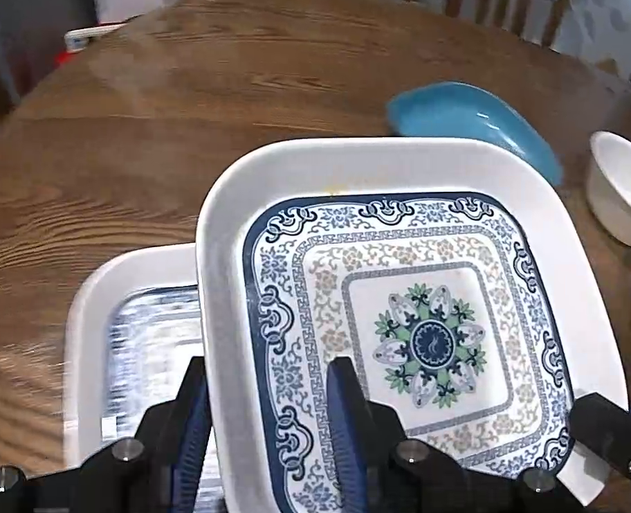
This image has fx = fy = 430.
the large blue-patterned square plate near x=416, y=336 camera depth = 14.4 cm.
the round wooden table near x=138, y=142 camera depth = 27.3 cm.
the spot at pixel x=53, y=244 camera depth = 21.7 cm.
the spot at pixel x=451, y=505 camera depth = 6.3 cm.
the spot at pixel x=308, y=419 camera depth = 12.5 cm.
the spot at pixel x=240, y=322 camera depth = 13.3 cm.
